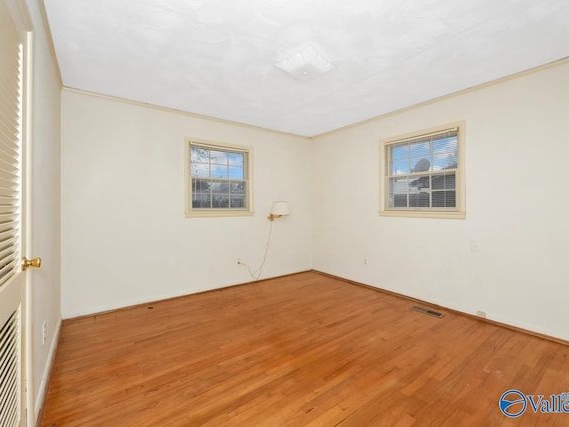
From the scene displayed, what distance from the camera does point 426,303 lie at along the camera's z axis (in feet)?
12.0

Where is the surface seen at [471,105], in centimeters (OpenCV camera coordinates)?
(219, -127, 324)

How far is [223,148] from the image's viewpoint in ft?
14.3

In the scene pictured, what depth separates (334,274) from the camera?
502 centimetres

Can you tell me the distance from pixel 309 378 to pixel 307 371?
86 millimetres

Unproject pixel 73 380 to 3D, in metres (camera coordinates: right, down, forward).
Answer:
(-1.57, 1.24, 2.05)

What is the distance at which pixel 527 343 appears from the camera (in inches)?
104

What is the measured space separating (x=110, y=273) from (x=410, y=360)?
3430mm

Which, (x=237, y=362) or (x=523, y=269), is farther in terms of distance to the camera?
(x=523, y=269)

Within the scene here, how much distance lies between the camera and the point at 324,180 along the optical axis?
5.19 metres

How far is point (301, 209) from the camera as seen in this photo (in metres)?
5.33

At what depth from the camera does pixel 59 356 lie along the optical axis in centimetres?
236

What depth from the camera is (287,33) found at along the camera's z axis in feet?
7.25

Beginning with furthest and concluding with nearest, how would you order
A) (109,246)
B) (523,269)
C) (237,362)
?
(109,246)
(523,269)
(237,362)

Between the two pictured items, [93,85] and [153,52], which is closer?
[153,52]

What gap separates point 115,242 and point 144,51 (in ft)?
7.32

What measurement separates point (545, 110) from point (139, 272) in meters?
4.90

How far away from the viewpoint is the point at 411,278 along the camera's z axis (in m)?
3.84

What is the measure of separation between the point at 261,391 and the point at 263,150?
145 inches

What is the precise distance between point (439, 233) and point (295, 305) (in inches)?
81.7

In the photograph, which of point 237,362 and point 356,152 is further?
point 356,152

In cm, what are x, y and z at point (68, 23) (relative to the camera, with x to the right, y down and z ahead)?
(-164, -144, 208)

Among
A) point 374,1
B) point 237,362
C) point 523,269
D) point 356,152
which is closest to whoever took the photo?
point 374,1
